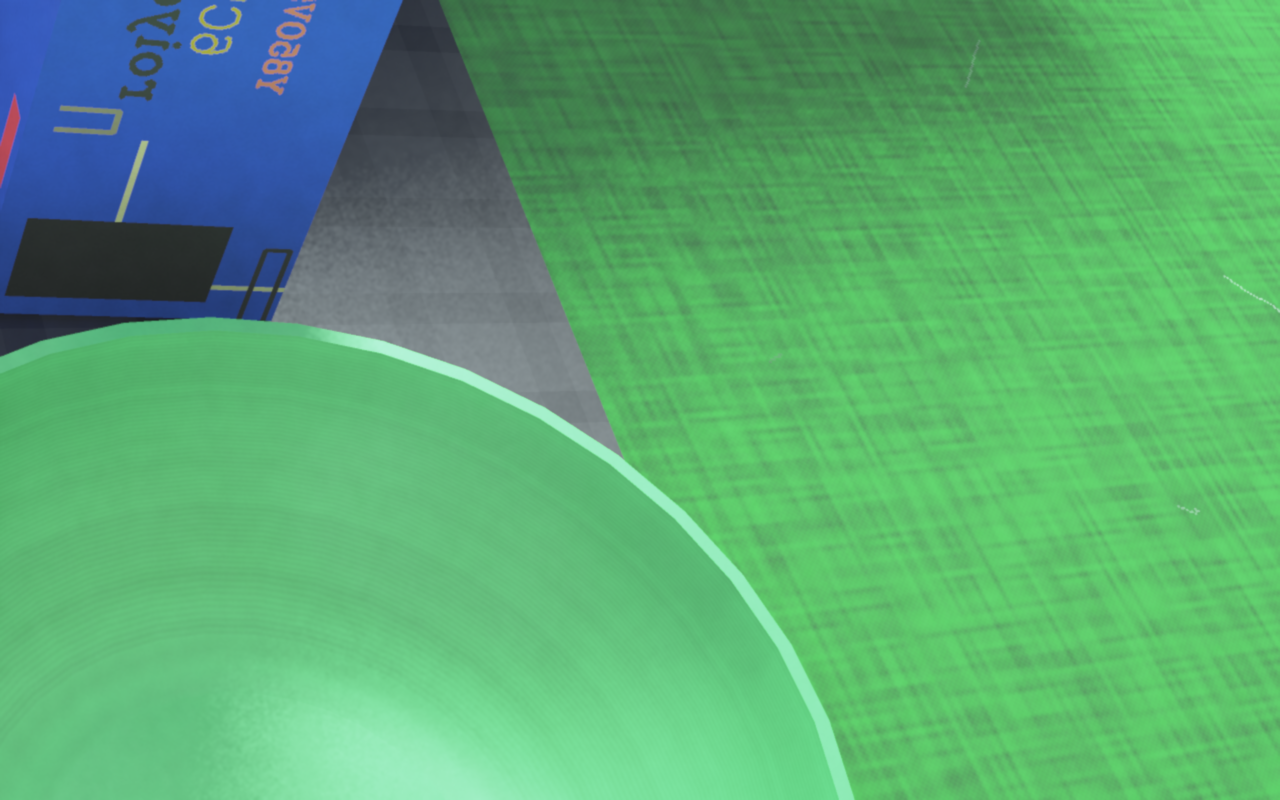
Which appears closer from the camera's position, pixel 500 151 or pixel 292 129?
pixel 292 129

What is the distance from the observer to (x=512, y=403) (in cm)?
47.5

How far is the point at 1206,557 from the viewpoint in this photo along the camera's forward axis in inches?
23.16

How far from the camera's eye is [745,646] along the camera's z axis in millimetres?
464

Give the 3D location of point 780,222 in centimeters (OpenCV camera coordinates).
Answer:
(3.3, -4.2, 60.9)

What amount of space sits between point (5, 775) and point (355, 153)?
184 millimetres

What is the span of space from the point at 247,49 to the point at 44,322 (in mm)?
77

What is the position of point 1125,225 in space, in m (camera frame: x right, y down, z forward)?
(0.123, -0.044, 0.659)

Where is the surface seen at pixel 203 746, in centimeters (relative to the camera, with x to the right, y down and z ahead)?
(-7.6, 6.0, 45.1)

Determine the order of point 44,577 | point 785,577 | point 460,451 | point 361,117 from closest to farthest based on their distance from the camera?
point 44,577 < point 460,451 < point 785,577 < point 361,117

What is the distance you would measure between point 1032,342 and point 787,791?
0.639 feet

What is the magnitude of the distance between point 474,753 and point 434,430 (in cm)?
5.9

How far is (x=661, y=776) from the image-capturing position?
0.464 m

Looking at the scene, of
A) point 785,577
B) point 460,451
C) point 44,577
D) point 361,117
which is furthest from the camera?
point 361,117

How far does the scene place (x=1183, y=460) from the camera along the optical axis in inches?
23.91

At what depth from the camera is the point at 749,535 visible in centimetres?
53.9

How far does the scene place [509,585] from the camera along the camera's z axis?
1.569 feet

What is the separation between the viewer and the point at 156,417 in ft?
1.507

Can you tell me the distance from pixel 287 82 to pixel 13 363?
2.95 inches

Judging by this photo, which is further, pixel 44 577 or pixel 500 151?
pixel 500 151

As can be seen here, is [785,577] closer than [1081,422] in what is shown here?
Yes

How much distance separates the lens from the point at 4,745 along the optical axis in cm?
43.5
